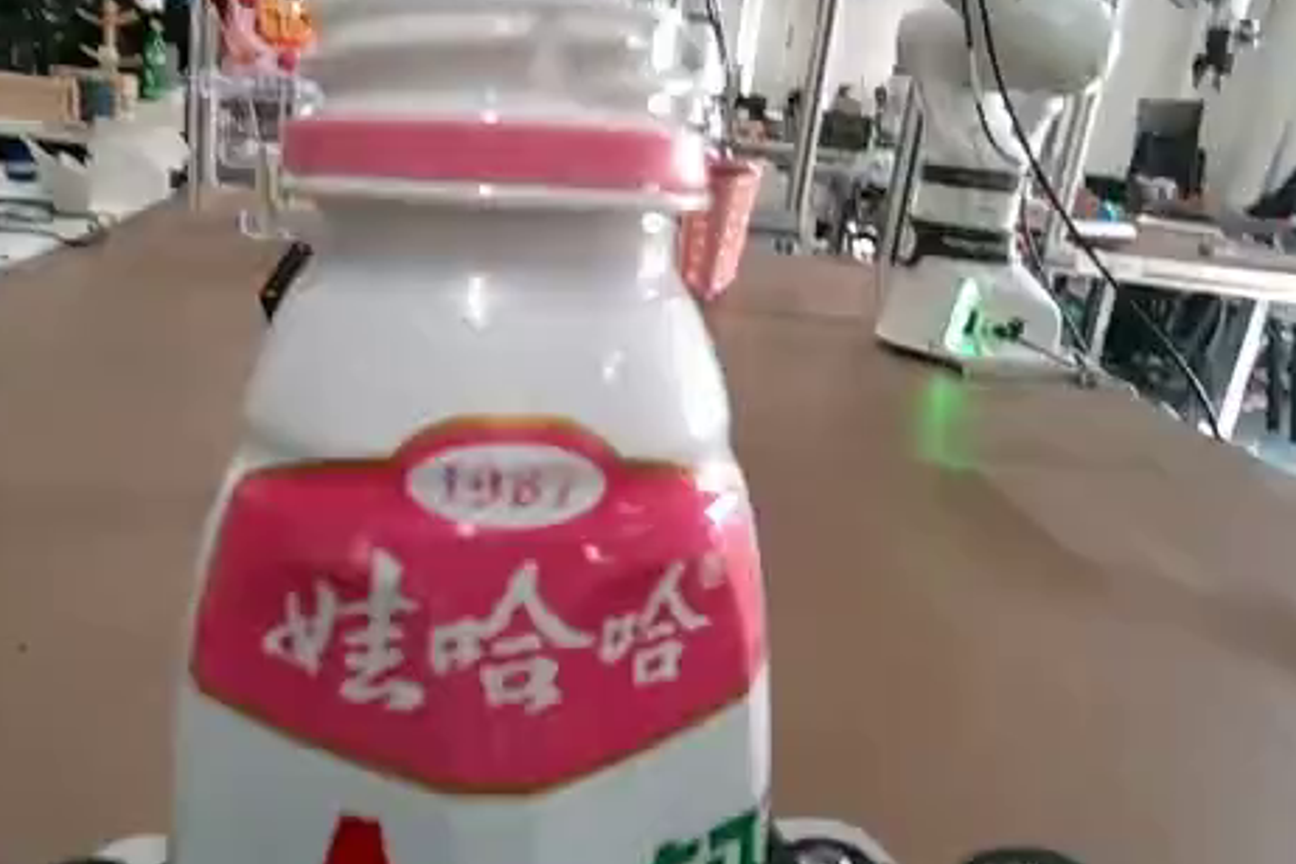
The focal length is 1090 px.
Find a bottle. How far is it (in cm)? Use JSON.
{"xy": [469, 733], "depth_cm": 8.6}
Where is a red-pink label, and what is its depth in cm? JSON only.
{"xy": [500, 607], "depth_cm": 8.6}
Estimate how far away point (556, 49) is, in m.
0.090
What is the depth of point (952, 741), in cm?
46.5
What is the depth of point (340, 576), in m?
0.087
